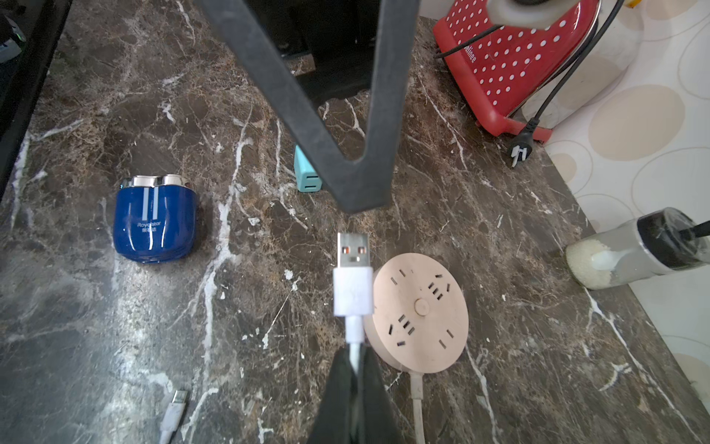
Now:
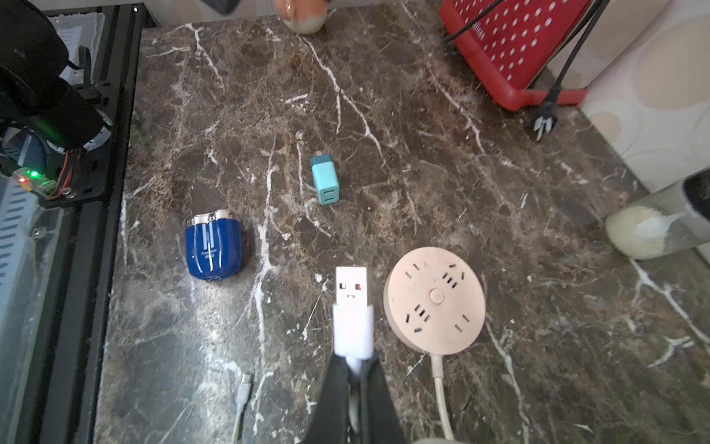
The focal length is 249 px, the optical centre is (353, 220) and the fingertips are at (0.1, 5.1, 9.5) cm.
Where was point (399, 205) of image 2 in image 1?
[384, 206]
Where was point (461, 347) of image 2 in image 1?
[444, 365]
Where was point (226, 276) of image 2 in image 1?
[168, 260]
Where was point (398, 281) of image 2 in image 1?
[382, 287]
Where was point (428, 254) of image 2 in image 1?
[415, 261]
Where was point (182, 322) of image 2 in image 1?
[93, 314]
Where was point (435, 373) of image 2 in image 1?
[414, 394]
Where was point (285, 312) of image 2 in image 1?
[242, 313]
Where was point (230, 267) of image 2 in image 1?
[176, 248]
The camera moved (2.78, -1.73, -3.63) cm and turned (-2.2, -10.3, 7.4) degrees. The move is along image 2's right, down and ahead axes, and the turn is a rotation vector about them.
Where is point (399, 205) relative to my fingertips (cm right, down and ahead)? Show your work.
Same point in image 1: (384, 206)
Lens distortion: small
Without the rotation = (384, 206) rotated by (2.2, 10.3, -7.4) degrees = (428, 189)
Shift in x = 428 − 399 = 29 px
Pixels from centre = 428 − 353 = 75 px
Depth = (focal length × move right − pixels from centre × move ahead) ÷ shift = (249 × 2.78 − 75 × (-3.63)) ÷ 29 = (692.22 − (-272.25)) ÷ 29 = 964.47 ÷ 29 = 33.3 cm
Right of the camera = (x − centre x) × depth ÷ focal length = (399 − 353) × 33.3 ÷ 249 = 6.2 cm
Down from the camera = (y − centre y) × depth ÷ focal length = (205 − 220) × 33.3 ÷ 249 = -2.0 cm
Offset = (right, down, depth) − fingertips = (6.2, -2.0, 33.3) − (0.1, 5.1, 9.5) = (6.1, -7.1, 23.8) cm
Would the fingertips close on that exact spot? no
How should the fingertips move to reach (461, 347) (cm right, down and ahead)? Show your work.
Same point in image 1: (444, 365)
Lens distortion: small
Without the rotation = (444, 365) rotated by (2.2, 10.3, -7.4) degrees = (516, 349)
Shift in x = 516 − 461 = 55 px
Pixels from centre = 516 − 353 = 163 px
Depth = (focal length × move right − pixels from centre × move ahead) ÷ shift = (249 × 2.78 − 163 × (-3.63)) ÷ 55 = (692.22 − (-591.69)) ÷ 55 = 1283.91 ÷ 55 = 23.3 cm
Right of the camera ≈ 10.1 cm
Down from the camera ≈ 11.1 cm
Offset = (right, down, depth) − fingertips = (10.1, 11.1, 23.3) − (0.1, 5.1, 9.5) = (10.0, 6.0, 13.8) cm
Would the fingertips close on that exact spot? no
